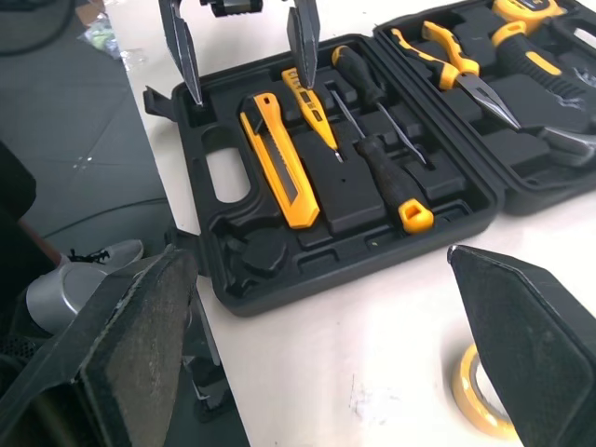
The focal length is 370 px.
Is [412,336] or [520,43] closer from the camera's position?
[412,336]

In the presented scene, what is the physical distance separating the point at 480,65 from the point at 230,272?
0.930 feet

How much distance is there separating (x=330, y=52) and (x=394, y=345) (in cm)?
27.4

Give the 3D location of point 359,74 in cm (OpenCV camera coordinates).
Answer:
(5.4, -13.5, 32.7)

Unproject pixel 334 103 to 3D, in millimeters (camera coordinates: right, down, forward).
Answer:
(30, -104, 315)

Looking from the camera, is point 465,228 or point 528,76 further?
point 528,76

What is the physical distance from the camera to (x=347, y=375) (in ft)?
0.704

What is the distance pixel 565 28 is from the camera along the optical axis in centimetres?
34.0

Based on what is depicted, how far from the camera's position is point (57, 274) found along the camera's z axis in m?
0.399

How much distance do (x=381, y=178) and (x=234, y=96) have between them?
163 mm

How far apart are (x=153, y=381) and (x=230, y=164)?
253 millimetres

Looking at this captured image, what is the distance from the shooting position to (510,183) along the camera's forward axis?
0.250 meters

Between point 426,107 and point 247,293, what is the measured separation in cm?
20.3

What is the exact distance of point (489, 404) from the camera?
19.3cm

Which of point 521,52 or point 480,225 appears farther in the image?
point 521,52

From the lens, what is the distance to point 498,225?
25.6 cm

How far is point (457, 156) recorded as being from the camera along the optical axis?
10.54 inches

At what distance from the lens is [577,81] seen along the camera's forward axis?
0.295 metres

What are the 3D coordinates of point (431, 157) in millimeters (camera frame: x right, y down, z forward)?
(99, -50, 274)

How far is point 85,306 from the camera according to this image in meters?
0.066

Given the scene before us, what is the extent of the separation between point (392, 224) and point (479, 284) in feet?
0.548
